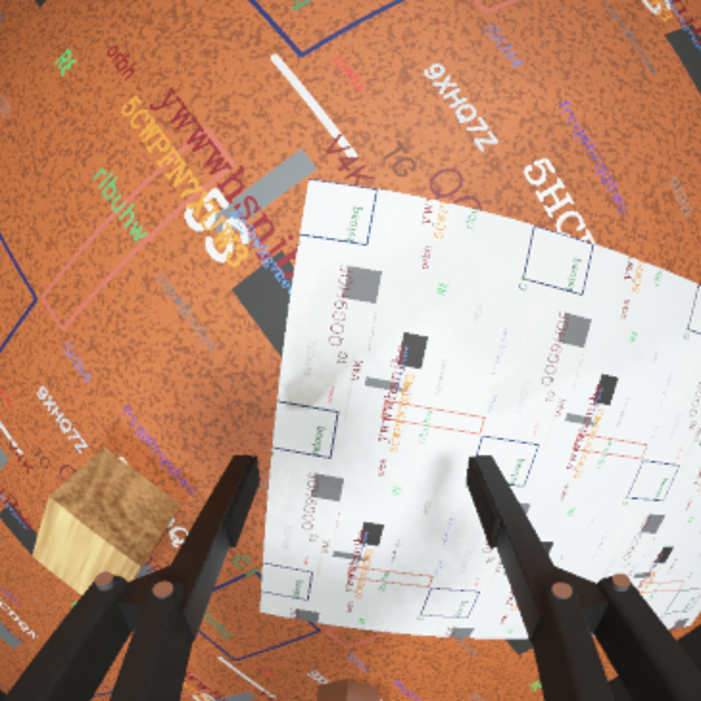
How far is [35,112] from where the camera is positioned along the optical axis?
14.4cm

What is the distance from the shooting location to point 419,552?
0.18 m

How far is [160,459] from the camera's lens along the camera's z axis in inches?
7.10

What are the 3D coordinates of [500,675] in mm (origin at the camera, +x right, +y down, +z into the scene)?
(94, 202, 208)

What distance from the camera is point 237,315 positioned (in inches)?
6.43

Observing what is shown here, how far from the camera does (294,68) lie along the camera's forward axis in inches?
5.51

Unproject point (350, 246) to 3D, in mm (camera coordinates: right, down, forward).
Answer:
(0, -38, 155)

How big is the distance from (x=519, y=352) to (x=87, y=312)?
181mm

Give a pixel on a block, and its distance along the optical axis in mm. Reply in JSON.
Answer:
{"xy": [102, 523], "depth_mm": 145}

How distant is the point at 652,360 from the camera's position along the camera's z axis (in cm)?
15.8

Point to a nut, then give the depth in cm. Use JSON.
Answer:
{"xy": [348, 700], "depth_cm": 19.6}

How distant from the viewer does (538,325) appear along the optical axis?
0.518 feet

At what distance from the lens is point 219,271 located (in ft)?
0.52
